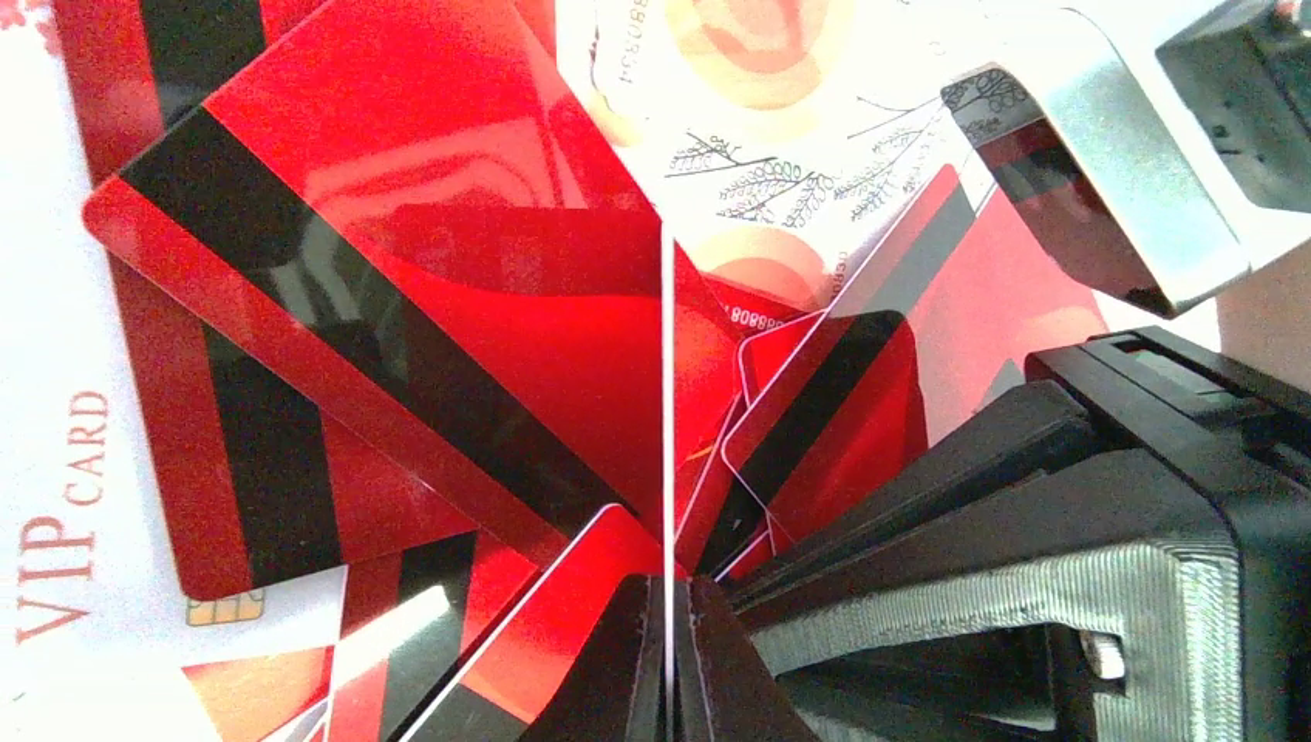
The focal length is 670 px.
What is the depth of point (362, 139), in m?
0.082
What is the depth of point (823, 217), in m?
0.129
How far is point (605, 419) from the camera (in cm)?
10.8
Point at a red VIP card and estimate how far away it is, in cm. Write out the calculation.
Pixel: (412, 285)
Edges: (238, 76), (658, 392)
Apparent size = √((658 − 238)² + (392 − 76)²) = 526 px
Physical size ≈ 7.0 cm
Depth = focal length × physical size ÷ apparent size = 670 × 7.0 ÷ 526 = 8.9 cm
